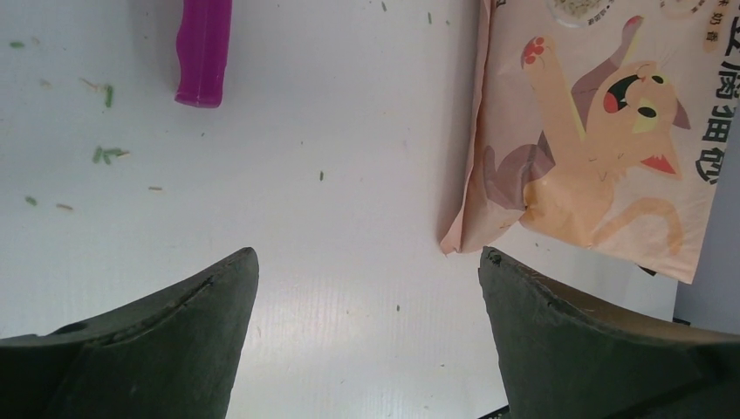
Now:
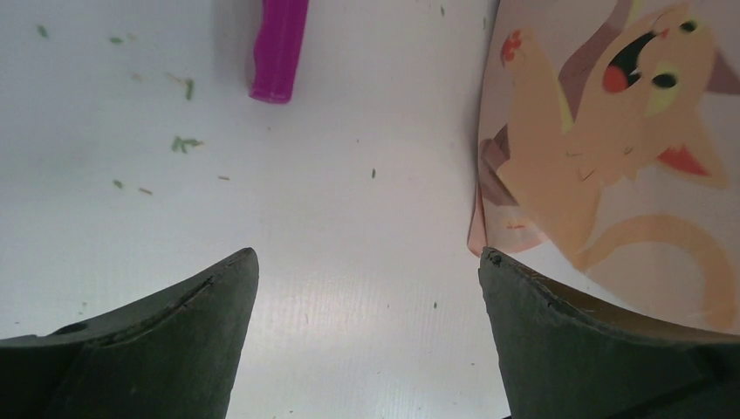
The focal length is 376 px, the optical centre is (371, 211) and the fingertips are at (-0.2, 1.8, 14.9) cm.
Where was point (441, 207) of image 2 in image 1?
[399, 208]
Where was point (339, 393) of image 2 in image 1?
[300, 405]
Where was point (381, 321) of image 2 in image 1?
[341, 328]
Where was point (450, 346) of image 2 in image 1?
[417, 350]
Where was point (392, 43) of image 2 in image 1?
[332, 41]
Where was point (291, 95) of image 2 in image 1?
[221, 98]
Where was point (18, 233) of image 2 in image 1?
out of view
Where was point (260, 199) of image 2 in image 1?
[198, 209]
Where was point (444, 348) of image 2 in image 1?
[411, 352]
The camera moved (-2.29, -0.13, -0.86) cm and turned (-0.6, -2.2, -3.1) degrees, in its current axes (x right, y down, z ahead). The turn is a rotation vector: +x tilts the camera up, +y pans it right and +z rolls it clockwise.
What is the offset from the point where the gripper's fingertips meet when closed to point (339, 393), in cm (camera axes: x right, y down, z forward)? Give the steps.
Same point in image 1: (300, 405)
Lens distortion: small
Without the rotation = (300, 405) rotated by (0.6, 2.2, 3.1) degrees = (305, 395)
Disparity in x = 305 - 339 = -34 px
Pixels from centre = 305 - 371 = -66 px
Depth = (focal length * move right - pixels from centre * move ahead) / disparity = (376 * (-2.29) - (-66) * (-0.86)) / (-34) = (-861.04 - 56.76) / (-34) = -917.8 / (-34) = 27.0 cm
Right of the camera = (x - centre x) * depth / focal length = (339 - 371) * 27.0 / 376 = -2.3 cm
Down from the camera = (y - centre y) * depth / focal length = (393 - 211) * 27.0 / 376 = 13.1 cm
Offset = (right, down, depth) - fingertips = (-2.3, 13.1, 27.0) - (-0.2, 1.8, 14.9) = (-2.1, 11.3, 12.1) cm
Between the fingers? no
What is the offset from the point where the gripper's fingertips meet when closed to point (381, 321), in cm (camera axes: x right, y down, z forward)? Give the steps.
Same point in image 1: (341, 328)
Lens distortion: small
Without the rotation = (341, 328) rotated by (0.6, 2.2, 3.1) degrees = (349, 322)
Disparity in x = 349 - 381 = -32 px
Pixels from centre = 349 - 371 = -22 px
Depth = (focal length * move right - pixels from centre * move ahead) / disparity = (376 * (-2.29) - (-22) * (-0.86)) / (-32) = (-861.04 - 18.92) / (-32) = -879.96 / (-32) = 27.5 cm
Right of the camera = (x - centre x) * depth / focal length = (381 - 371) * 27.5 / 376 = 0.7 cm
Down from the camera = (y - centre y) * depth / focal length = (321 - 211) * 27.5 / 376 = 8.0 cm
Offset = (right, down, depth) - fingertips = (0.7, 8.0, 27.5) - (-0.2, 1.8, 14.9) = (0.9, 6.2, 12.6) cm
Between the fingers? no
